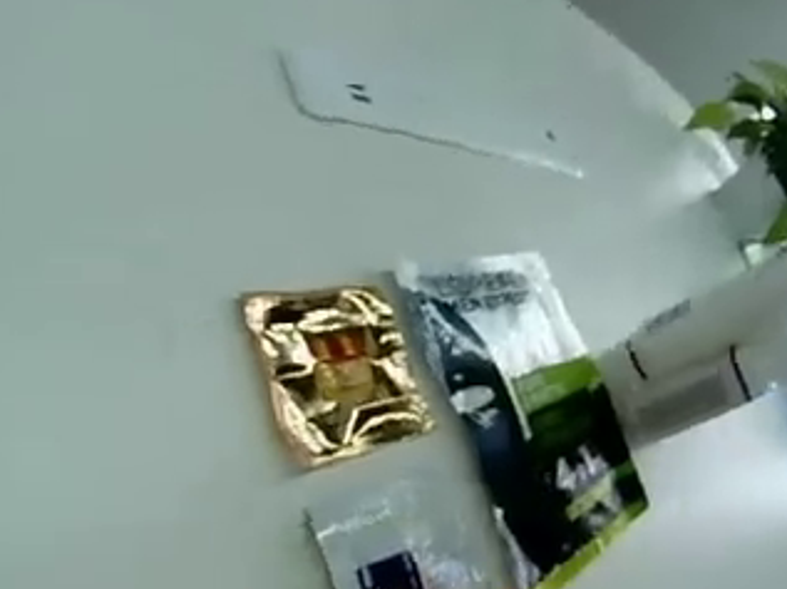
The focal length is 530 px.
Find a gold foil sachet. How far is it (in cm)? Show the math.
Position in the image: (336, 371)
Edge pixels: (311, 293), (364, 453)
Size in the image = √((364 - 311)² + (453 - 293)²) = 169 px
True size ≈ 6.1 cm
Distance = focal length × true size / size in the image = 530 × 6.1 / 169 = 19.1 cm
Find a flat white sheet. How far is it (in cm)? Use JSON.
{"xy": [423, 110], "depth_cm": 29.3}
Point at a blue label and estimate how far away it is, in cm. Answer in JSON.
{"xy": [386, 580], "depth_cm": 16.5}
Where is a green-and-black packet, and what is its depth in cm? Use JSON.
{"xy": [559, 426], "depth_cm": 23.5}
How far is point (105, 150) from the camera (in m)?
0.167
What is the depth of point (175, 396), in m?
0.151
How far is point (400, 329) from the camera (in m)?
0.209
